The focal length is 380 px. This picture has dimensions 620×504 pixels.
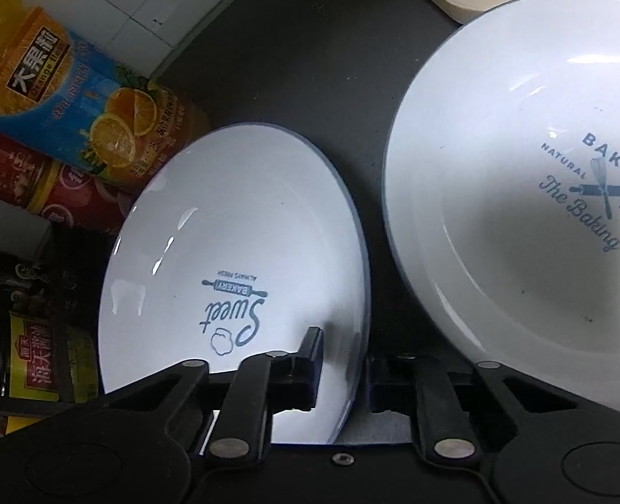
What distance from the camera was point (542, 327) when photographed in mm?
123

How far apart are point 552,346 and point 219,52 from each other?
289 millimetres

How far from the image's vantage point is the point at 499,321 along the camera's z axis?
12.5 cm

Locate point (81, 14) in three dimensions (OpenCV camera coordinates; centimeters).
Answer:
(-17.1, -16.9, 20.1)

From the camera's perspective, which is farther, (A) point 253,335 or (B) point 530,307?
(A) point 253,335

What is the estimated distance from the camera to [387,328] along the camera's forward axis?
0.514ft

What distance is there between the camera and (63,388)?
0.661 feet

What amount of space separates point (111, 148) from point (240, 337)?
5.44 inches

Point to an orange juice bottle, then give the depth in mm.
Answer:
(90,117), 188 mm

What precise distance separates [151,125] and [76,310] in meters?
0.153

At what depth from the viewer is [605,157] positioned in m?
0.116

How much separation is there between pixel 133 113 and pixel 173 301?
120 millimetres

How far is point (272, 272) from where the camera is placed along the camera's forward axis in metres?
0.194

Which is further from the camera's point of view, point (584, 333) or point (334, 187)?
point (334, 187)

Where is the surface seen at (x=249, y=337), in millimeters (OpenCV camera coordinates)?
(-32, 45, 195)

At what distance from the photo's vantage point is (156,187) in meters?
0.229

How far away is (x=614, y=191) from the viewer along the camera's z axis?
112 mm

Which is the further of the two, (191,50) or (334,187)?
(191,50)
